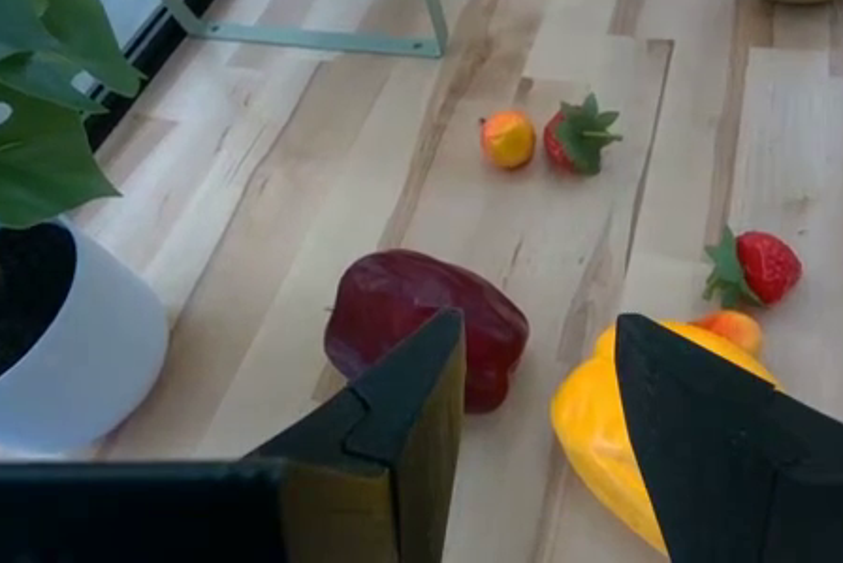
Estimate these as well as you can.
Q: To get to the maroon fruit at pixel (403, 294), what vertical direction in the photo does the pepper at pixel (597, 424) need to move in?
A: up
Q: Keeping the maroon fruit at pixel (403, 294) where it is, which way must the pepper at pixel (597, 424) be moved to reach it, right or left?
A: left
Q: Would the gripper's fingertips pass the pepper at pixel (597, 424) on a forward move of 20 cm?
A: Yes
